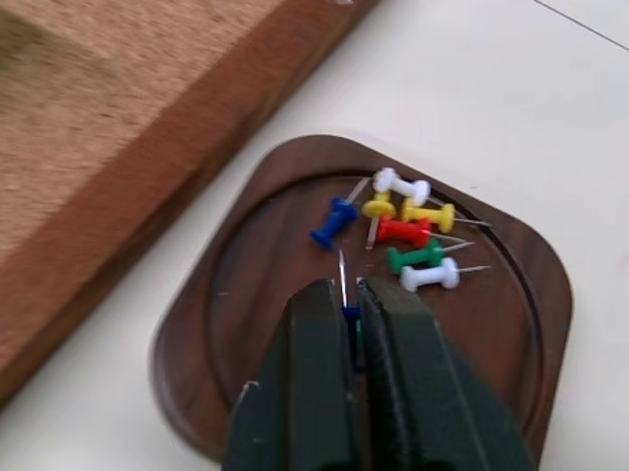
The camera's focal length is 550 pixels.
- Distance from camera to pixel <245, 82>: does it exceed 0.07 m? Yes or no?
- yes
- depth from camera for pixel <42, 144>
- 0.134 m
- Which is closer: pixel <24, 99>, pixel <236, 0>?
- pixel <24, 99>
